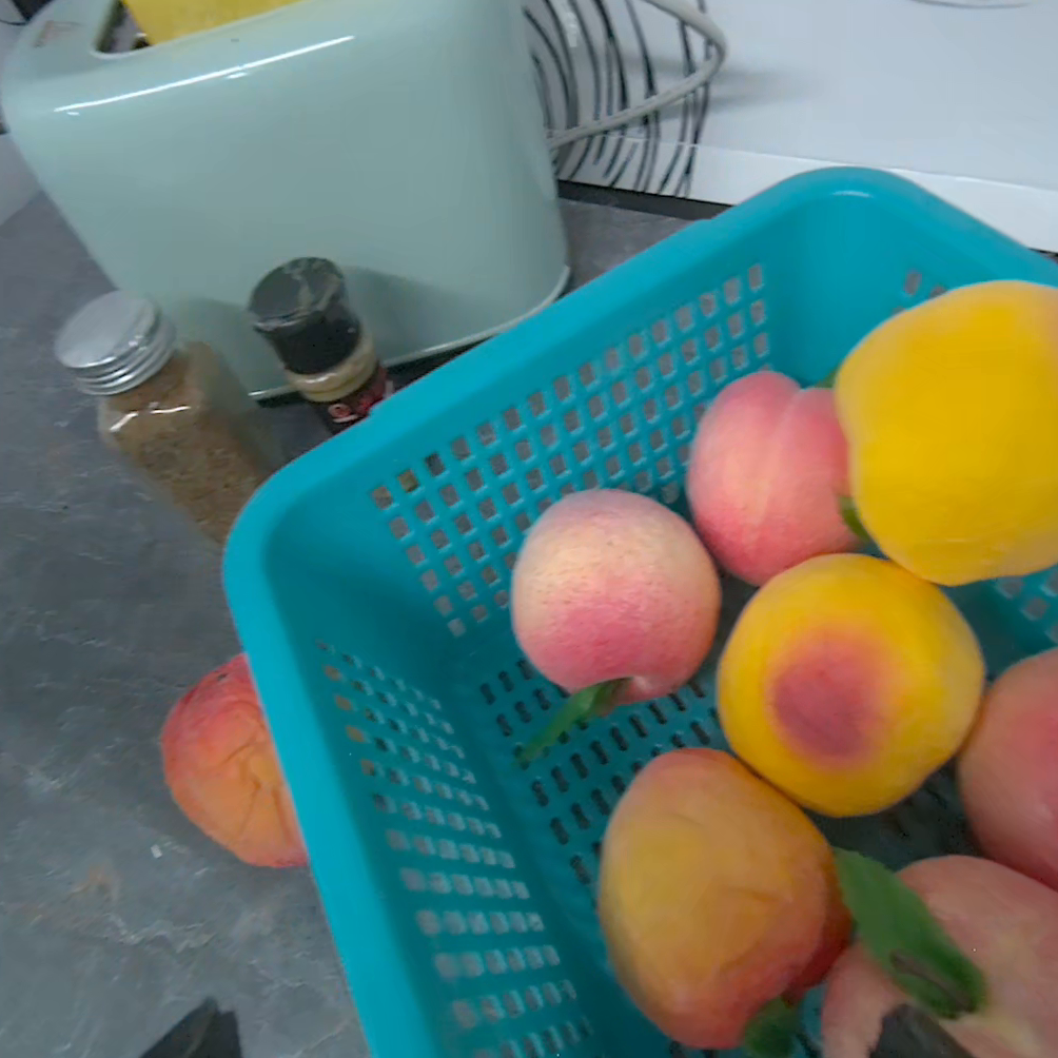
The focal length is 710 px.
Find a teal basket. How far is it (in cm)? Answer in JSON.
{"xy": [267, 639], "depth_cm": 20.2}
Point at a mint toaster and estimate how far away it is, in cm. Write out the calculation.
Pixel: (287, 135)
Opposite edges: (56, 206), (546, 132)
Size in pixels = sqrt((546 - 56)**2 + (206 - 132)**2) = 496 px
True size ~ 22.1 cm
Depth = focal length * true size / size in pixels = 710 * 22.1 / 496 = 31.6 cm
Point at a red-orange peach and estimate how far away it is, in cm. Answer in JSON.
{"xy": [227, 760], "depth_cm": 23.1}
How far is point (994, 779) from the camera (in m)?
0.20
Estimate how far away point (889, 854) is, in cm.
24.0
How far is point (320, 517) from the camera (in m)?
0.24
